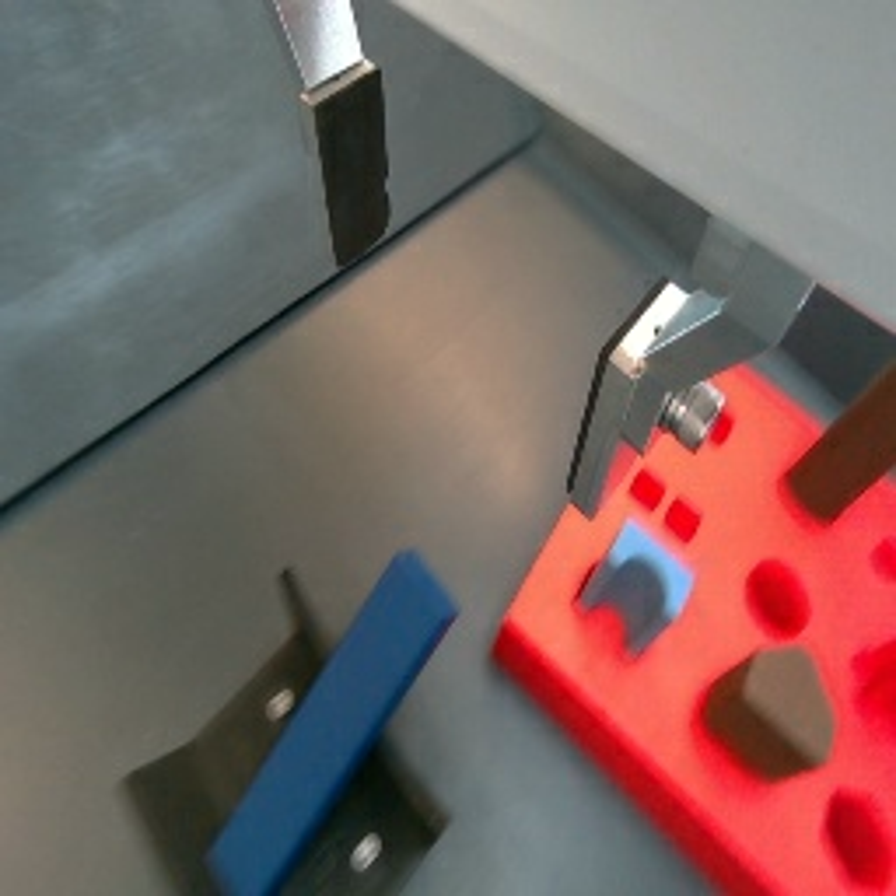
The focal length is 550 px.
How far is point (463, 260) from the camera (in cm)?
48.3
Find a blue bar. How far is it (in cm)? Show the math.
Position in the image: (407, 617)
Edge pixels: (297, 709), (365, 752)
Span in the image = √((365 − 297)² + (752 − 709)²) = 80 px
Real span ≈ 3.6 cm
Distance from the camera = focal length × real span ÷ span in the image = 550 × 3.6 ÷ 80 = 24.8 cm
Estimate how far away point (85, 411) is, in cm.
36.1
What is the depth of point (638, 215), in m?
0.52
